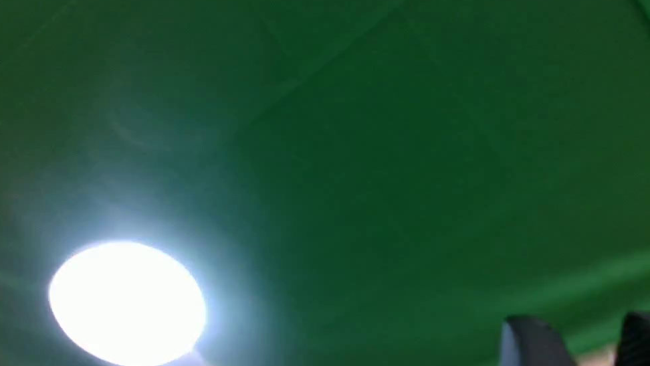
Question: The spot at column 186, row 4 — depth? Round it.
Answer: Maybe 62 cm.

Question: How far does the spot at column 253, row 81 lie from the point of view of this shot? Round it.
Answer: It's roughly 63 cm from the lens.

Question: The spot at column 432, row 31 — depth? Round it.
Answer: Maybe 59 cm.

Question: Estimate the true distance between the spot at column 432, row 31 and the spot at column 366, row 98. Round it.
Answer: Somewhere around 9 cm.

